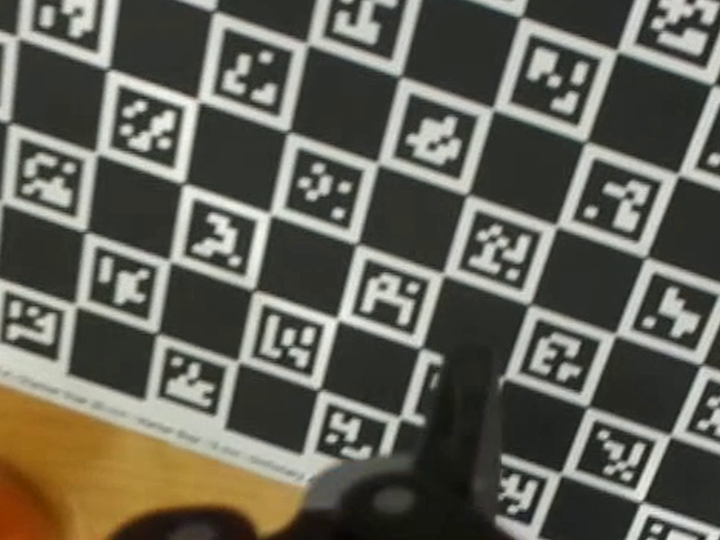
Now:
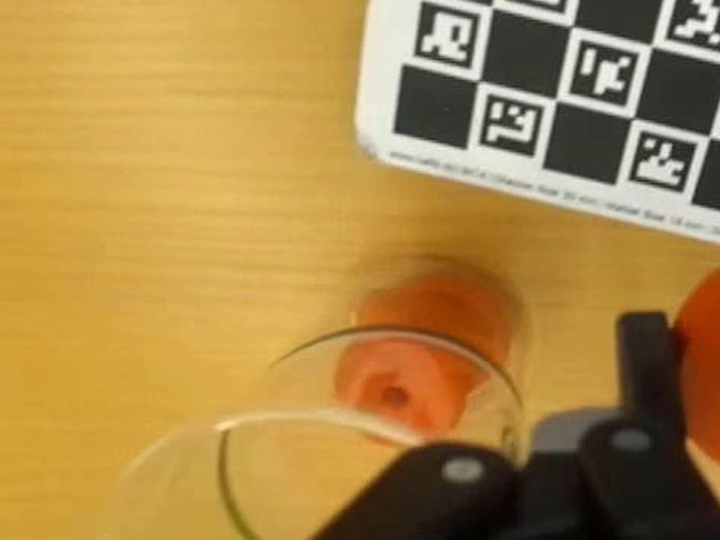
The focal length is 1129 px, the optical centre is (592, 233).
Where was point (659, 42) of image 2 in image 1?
[177, 258]
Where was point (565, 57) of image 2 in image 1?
[81, 262]
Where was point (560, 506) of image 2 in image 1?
on the gripper
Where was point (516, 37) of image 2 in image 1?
[28, 236]
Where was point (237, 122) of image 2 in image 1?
out of view
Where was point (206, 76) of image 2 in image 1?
out of view
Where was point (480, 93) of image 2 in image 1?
out of view
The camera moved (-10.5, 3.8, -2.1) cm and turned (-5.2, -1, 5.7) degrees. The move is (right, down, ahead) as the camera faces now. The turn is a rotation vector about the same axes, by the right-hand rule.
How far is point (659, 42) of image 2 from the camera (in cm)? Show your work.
Match in image 1: (177, 258)
Lens distortion: small
Corrected for the turn = (177, 258) rotated by (5.2, 1, -5.7) degrees = (198, 196)
Parallax in x = 198 − 659 = -461 px
Pixels from centre = 198 − 592 = -394 px
Depth = (focal length × move right − pixels from centre × move ahead) / parallax = (1129 × (-10.5) − (-394) × (-2.1)) / (-461) = (-11854.5 − 827.4) / (-461) = -12681.9 / (-461) = 27.5 cm
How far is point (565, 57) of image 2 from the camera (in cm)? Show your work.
Match in image 1: (81, 262)
Lens distortion: small
Corrected for the turn = (81, 262) rotated by (5.2, 1, -5.7) degrees = (105, 209)
Parallax in x = 105 − 565 = -460 px
Pixels from centre = 105 − 592 = -487 px
Depth = (focal length × move right − pixels from centre × move ahead) / parallax = (1129 × (-10.5) − (-487) × (-2.1)) / (-460) = (-11854.5 − 1022.7) / (-460) = -12877.2 / (-460) = 28.0 cm
